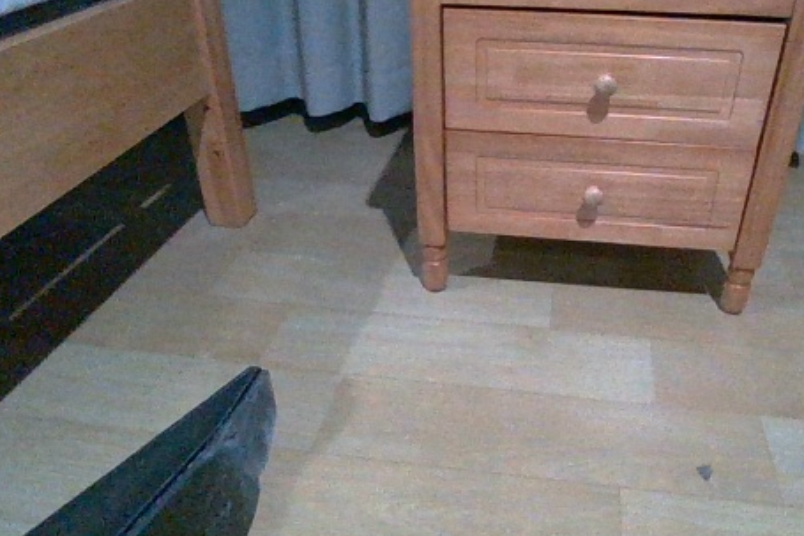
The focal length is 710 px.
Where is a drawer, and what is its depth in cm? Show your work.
Position in the image: (663, 80)
Edge pixels: (444, 69), (771, 86)
Size in pixels = √((771 - 444)² + (86 - 69)²) = 327 px
Actual size ≈ 35.5 cm
Distance = focal length · actual size / size in pixels = 710 · 35.5 / 327 = 77.1 cm
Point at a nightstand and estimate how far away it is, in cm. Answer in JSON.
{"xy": [617, 46], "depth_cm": 75.6}
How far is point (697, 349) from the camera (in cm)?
90.1
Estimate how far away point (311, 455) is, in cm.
75.2
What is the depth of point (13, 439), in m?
0.767
